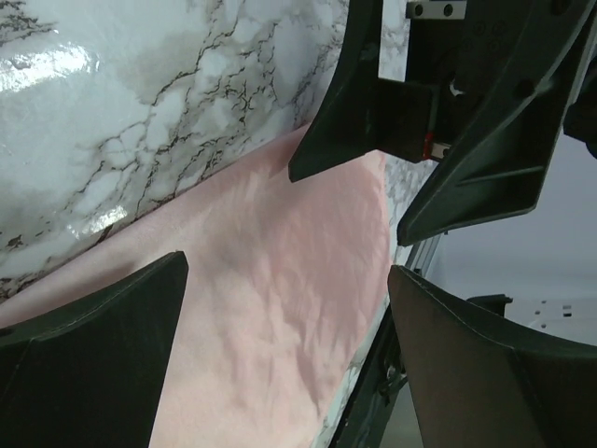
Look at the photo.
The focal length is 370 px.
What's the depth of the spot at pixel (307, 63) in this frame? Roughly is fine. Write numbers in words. Two hundred eighty millimetres.
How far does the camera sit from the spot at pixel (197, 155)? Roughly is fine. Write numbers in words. One hundred ninety-two millimetres.
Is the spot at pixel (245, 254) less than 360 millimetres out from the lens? Yes.
